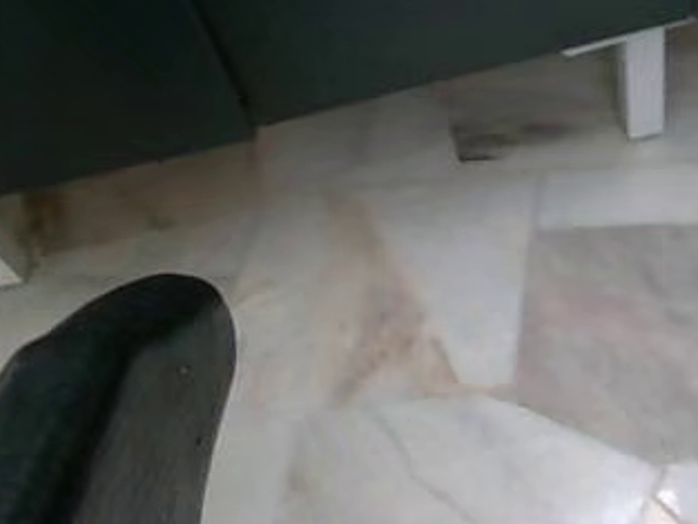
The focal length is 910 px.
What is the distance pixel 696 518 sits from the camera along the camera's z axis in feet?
2.268

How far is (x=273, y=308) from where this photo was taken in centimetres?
93.5

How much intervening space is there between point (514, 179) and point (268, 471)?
0.390m

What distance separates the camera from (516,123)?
985 millimetres

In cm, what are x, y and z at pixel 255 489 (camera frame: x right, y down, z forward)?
(-8.4, 21.1, 82.9)

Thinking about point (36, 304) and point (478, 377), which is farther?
point (36, 304)

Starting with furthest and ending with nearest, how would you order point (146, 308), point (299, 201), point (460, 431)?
1. point (299, 201)
2. point (460, 431)
3. point (146, 308)

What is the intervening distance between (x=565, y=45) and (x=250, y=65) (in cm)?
25.0

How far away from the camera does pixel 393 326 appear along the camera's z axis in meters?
0.883

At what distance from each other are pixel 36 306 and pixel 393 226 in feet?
1.329

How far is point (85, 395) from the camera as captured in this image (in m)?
0.068

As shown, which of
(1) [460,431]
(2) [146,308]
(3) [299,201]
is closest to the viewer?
(2) [146,308]

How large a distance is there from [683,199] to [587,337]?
7.07 inches

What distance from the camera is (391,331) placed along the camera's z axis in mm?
881

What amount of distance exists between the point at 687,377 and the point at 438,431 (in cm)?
22.8

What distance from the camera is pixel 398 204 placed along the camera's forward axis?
3.173 ft

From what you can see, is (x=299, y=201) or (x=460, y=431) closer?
(x=460, y=431)

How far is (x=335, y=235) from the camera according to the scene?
3.174 feet

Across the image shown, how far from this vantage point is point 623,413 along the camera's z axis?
0.762 m

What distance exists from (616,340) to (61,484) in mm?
790

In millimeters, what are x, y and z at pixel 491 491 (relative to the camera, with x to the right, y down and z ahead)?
(125, 199, 758)

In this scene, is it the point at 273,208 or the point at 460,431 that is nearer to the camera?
the point at 460,431

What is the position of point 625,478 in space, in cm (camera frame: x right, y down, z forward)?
(23.5, 18.3, 72.9)
